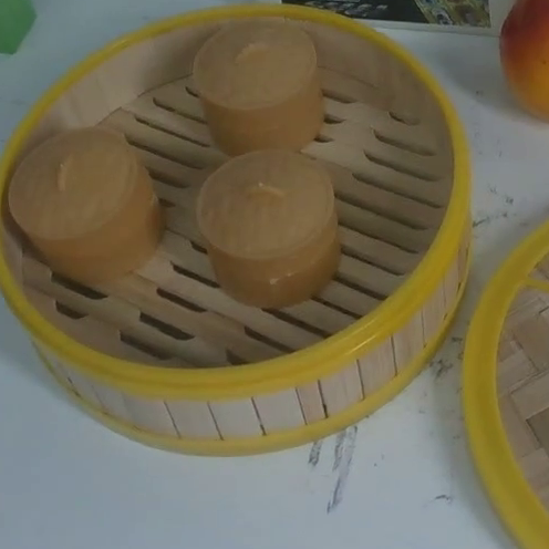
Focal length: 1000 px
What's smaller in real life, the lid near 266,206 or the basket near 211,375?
lid
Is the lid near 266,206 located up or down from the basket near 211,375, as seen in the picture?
up
